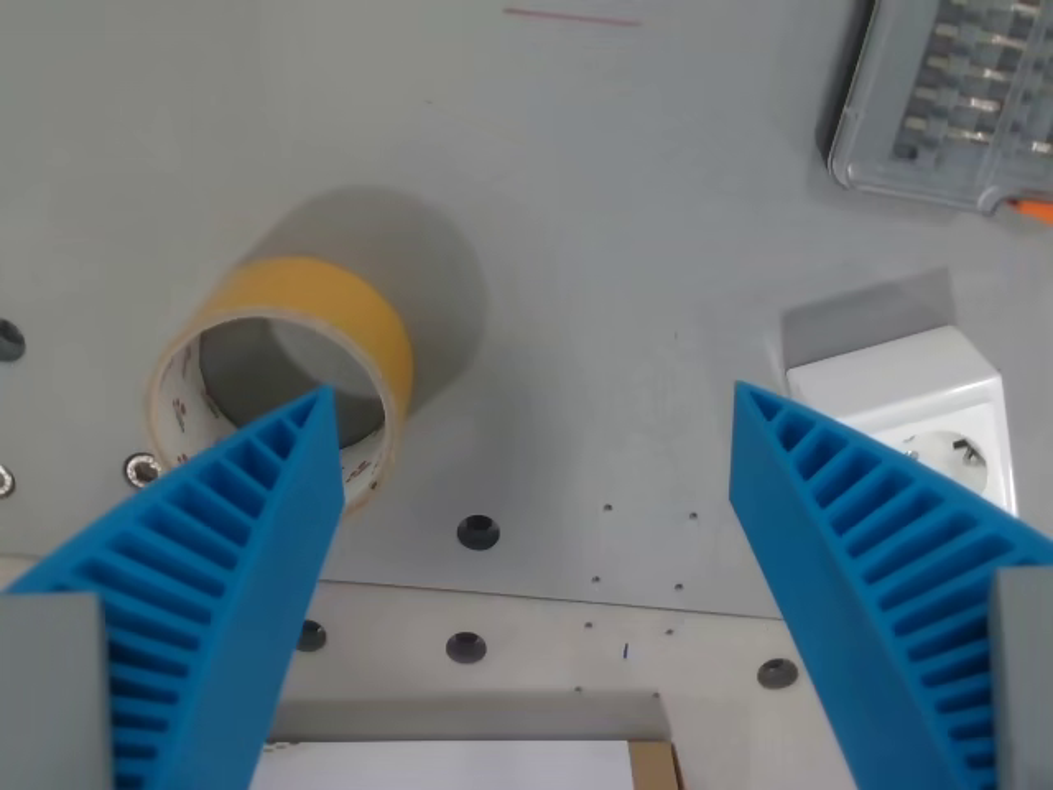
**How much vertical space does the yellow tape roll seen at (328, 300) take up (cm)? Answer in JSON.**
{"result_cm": 5.1}

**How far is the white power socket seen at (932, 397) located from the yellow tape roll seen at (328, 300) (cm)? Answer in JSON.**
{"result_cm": 20.7}

